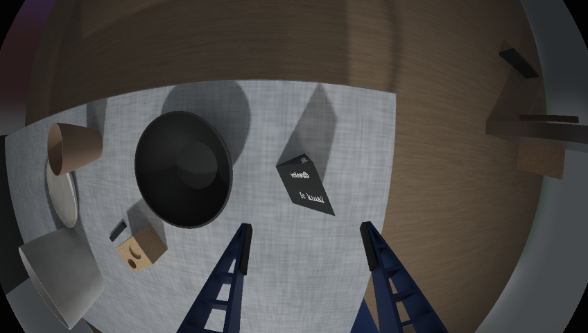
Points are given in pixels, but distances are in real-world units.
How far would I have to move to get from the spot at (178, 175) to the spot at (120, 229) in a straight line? 0.170 metres
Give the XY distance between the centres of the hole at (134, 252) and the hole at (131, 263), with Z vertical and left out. 0.030 metres
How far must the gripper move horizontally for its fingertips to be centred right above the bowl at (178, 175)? 0.125 metres
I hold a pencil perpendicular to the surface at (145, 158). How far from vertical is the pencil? 65°
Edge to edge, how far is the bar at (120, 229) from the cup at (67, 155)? 0.110 metres
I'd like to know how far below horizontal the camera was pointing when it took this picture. 81°
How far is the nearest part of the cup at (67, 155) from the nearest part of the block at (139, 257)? 0.130 metres
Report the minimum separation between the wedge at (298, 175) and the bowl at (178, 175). 0.051 metres
